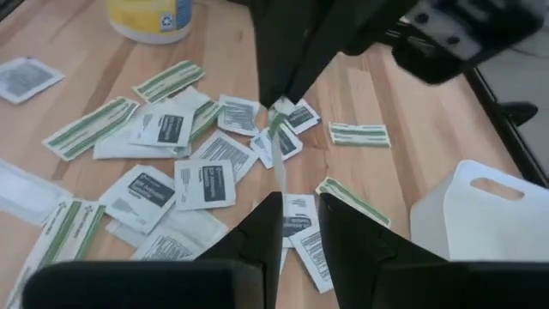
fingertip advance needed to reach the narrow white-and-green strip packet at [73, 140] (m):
0.148
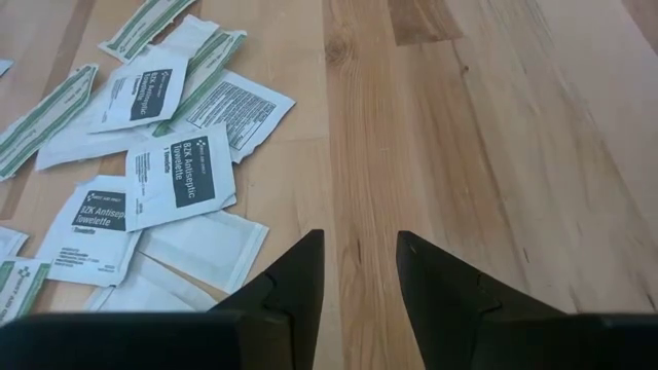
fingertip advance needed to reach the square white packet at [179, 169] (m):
0.071
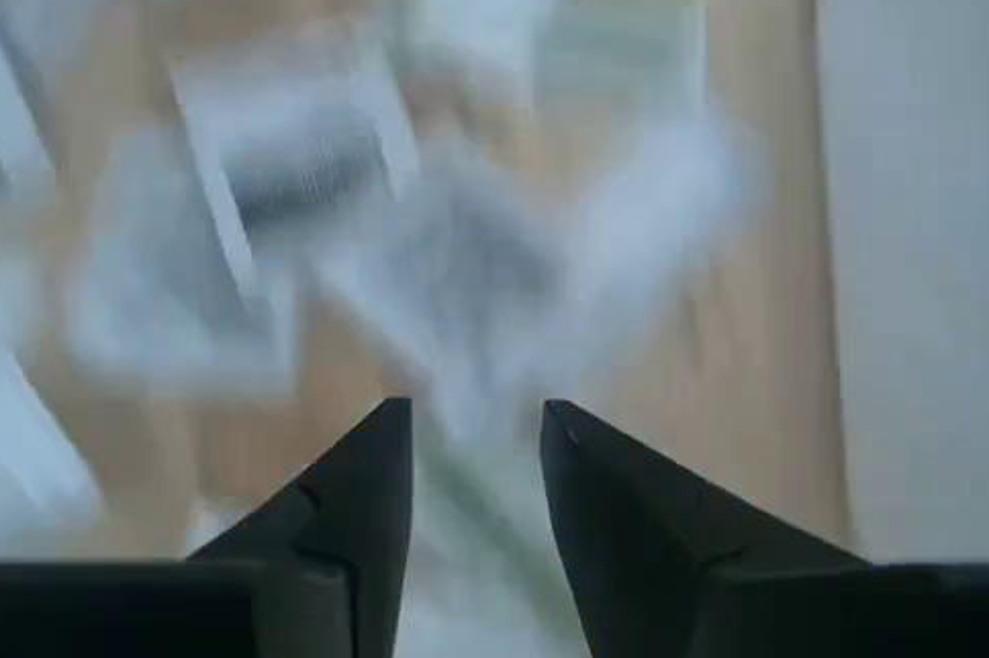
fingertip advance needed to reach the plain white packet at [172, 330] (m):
0.043
